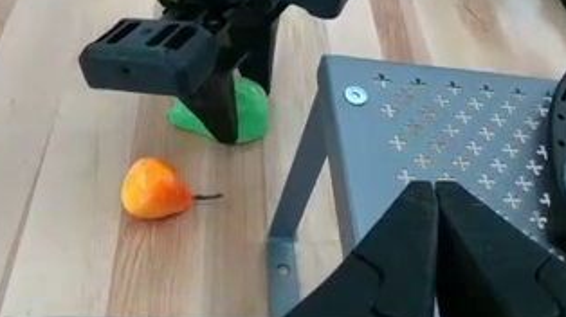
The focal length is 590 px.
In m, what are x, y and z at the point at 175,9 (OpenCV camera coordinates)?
(-0.054, -0.077, 0.309)

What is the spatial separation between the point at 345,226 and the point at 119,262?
160mm

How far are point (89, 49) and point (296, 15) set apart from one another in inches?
9.08

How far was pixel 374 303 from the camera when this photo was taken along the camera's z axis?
0.207 ft

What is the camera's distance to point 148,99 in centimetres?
38.6

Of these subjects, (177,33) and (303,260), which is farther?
(303,260)

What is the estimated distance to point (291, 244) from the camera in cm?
33.6

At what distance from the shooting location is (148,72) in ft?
0.877

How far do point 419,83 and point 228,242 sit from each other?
0.489ft

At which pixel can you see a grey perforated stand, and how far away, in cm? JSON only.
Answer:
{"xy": [469, 139], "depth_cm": 22.1}

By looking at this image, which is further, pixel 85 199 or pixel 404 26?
pixel 404 26

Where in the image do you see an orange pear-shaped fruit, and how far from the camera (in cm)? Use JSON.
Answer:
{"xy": [155, 191], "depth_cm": 31.9}

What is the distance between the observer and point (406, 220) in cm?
8.5

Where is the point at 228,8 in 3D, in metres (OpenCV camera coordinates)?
(-0.028, -0.080, 0.312)

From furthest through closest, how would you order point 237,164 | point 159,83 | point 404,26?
point 404,26, point 237,164, point 159,83

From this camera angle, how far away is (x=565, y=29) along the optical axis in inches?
21.46

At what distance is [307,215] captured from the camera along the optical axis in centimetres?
35.3

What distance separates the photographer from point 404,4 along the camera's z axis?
51.4 centimetres

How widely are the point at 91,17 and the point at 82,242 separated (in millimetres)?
178
